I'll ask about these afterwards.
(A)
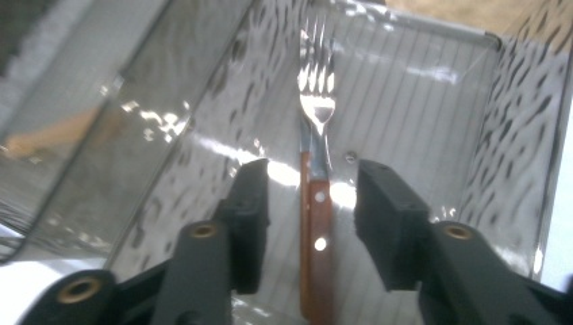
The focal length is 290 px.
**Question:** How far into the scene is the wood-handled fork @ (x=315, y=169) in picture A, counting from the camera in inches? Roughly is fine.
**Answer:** 8 inches

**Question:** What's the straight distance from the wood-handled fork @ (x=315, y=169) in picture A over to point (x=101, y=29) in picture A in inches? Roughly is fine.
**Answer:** 9 inches

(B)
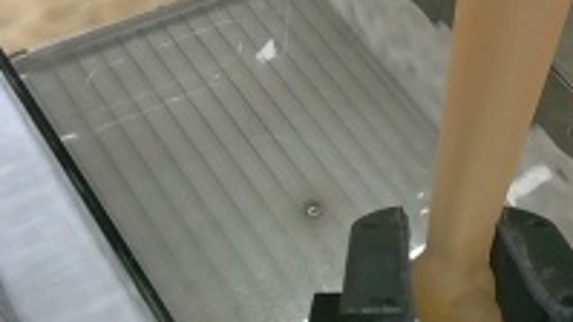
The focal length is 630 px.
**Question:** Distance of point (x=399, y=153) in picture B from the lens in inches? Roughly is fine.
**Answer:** 11 inches

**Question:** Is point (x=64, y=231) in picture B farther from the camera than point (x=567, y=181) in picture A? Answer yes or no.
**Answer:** yes

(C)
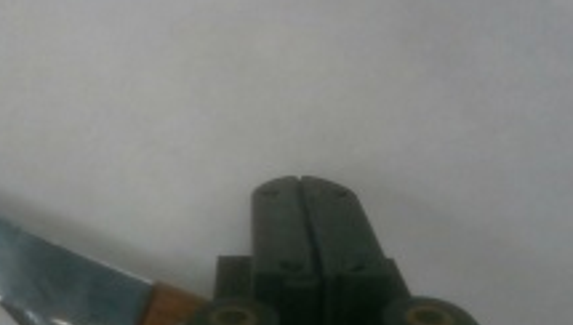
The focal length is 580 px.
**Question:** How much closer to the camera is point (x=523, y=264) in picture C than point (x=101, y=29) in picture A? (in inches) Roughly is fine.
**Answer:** 6 inches

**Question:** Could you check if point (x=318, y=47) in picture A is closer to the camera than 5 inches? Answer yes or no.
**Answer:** no

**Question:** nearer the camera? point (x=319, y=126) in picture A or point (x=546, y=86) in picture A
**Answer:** point (x=546, y=86) in picture A

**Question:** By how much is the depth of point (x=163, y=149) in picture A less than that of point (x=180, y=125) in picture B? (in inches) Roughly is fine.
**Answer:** 3 inches

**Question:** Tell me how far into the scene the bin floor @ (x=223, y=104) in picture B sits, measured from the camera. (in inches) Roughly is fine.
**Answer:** 11 inches

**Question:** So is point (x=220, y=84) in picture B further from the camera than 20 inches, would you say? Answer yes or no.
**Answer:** no

